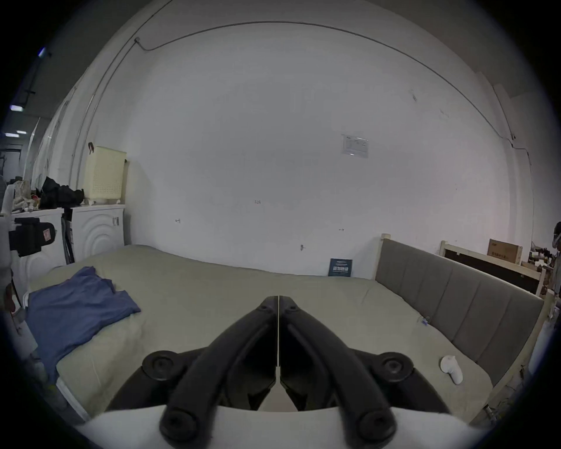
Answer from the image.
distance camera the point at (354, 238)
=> Approximately 114.0 cm.
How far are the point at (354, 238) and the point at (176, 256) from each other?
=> That's roughly 135.5 cm.
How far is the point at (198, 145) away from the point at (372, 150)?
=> Close to 135.5 cm.
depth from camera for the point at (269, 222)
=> 114.3 cm from the camera.
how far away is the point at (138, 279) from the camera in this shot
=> Its depth is about 62.6 cm.
